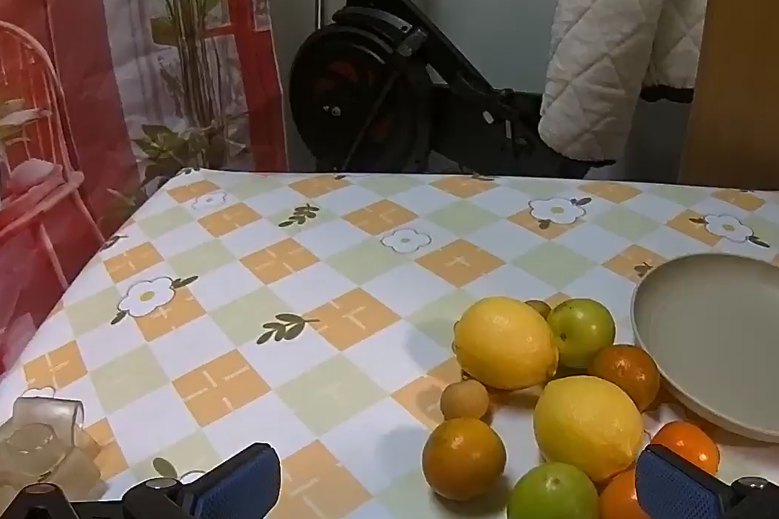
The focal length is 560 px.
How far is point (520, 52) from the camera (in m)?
1.348
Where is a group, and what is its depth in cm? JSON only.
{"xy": [464, 459], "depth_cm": 26.9}
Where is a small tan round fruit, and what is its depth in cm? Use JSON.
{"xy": [464, 400], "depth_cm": 32.2}
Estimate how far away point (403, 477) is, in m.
0.304
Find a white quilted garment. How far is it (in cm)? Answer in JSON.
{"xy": [625, 24], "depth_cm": 76.5}
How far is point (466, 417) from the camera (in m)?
0.291
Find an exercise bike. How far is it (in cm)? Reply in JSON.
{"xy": [393, 62], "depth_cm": 119.6}
